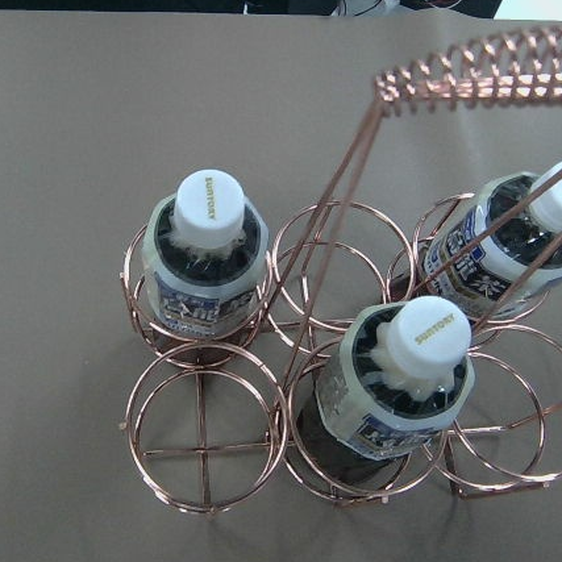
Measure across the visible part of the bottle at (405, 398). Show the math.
Physical size ≈ 6.1 cm
Endpoints: (334, 352), (446, 425)
Size in the image = √((446 − 334)² + (425 − 352)²) = 134 px
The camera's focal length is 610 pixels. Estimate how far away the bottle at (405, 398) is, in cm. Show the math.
Depth = focal length × physical size ÷ size in the image = 610 × 6.1 ÷ 134 = 27.8 cm
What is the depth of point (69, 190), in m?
0.50
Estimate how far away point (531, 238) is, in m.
0.29
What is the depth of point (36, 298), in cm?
46.3
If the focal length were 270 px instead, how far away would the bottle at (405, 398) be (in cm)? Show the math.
Depth = focal length × physical size ÷ size in the image = 270 × 6.1 ÷ 134 = 12.3 cm
